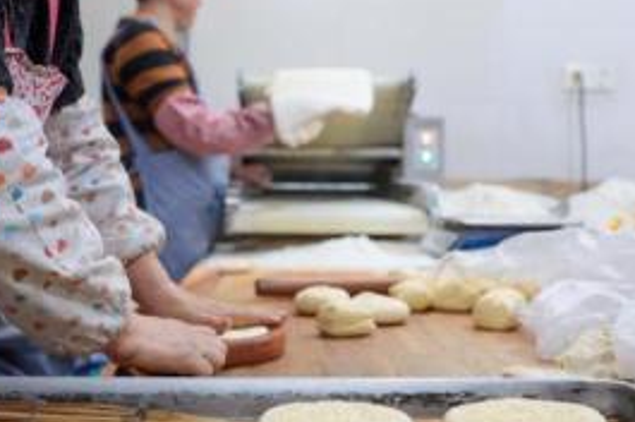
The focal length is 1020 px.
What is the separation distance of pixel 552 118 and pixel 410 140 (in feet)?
4.26

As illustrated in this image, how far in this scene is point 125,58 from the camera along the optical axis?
2.74m

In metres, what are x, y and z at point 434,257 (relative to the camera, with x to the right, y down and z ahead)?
(0.29, 0.12, 2.59)

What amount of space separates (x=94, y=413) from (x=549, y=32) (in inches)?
140

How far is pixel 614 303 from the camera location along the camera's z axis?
153 cm

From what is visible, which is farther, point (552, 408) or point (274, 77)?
point (274, 77)

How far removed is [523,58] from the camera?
4293 mm

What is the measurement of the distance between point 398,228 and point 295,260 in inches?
16.8

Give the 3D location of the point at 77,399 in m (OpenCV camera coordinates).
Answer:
(-0.26, 0.21, 1.10)

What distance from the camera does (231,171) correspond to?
3.32 metres

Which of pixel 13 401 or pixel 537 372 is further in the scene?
pixel 537 372

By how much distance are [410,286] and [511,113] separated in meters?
2.54

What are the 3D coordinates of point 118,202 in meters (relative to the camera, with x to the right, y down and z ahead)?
(-0.32, -0.01, 1.61)

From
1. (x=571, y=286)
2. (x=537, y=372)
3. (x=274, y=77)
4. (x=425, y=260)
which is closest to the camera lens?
(x=537, y=372)

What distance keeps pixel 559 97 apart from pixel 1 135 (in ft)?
11.8

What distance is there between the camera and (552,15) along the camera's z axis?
14.1ft

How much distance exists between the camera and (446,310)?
1916mm

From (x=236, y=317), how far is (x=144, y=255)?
0.18 meters

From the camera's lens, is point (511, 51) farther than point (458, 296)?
Yes

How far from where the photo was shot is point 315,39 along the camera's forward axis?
4.28m

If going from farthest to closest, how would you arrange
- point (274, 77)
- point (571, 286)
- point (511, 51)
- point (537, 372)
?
point (511, 51), point (274, 77), point (571, 286), point (537, 372)

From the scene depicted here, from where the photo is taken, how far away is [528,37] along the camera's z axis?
4.29 meters

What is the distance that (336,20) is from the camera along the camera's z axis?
428 centimetres
